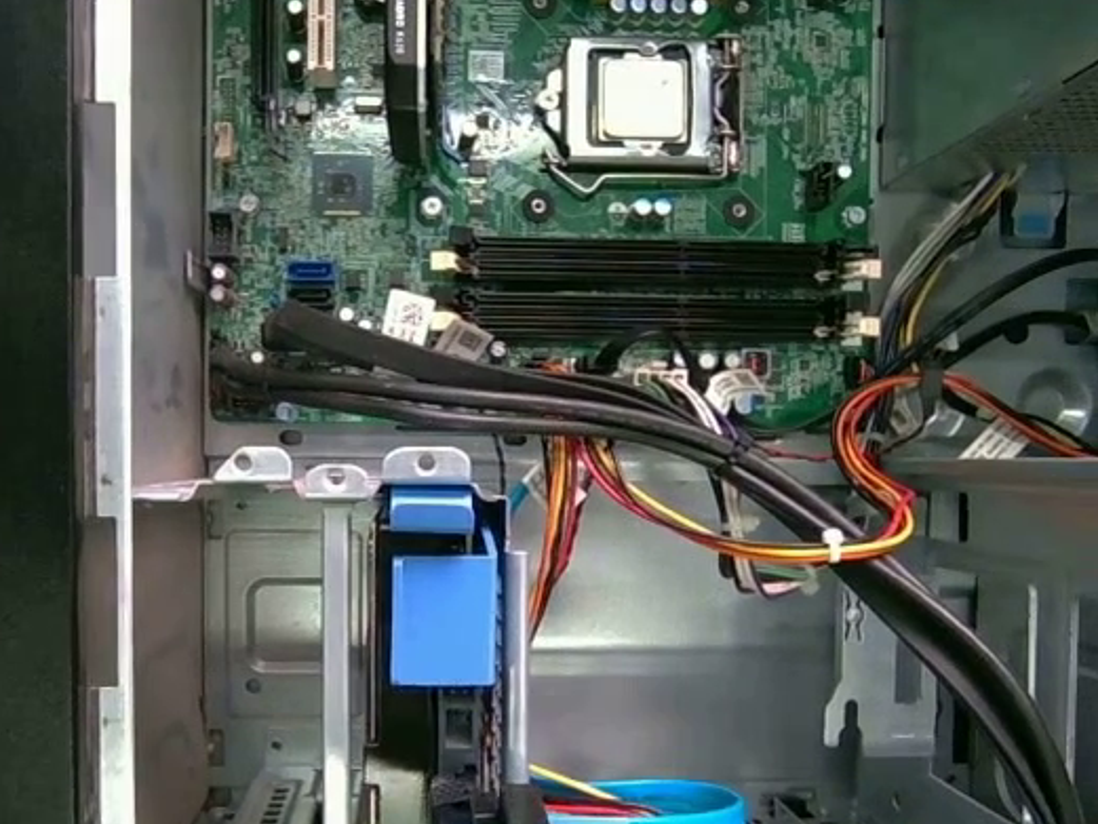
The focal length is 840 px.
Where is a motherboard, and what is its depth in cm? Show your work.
Position in the image: (508, 169)
Edge pixels: (207, 198), (869, 198)
Size in pixels = 869 - 207 = 662 px
True size ≈ 24.5 cm
Depth = focal length * true size / size in pixels = 840 * 24.5 / 662 = 31.1 cm
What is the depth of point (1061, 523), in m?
0.218
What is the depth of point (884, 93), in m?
0.309
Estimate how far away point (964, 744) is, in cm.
32.2
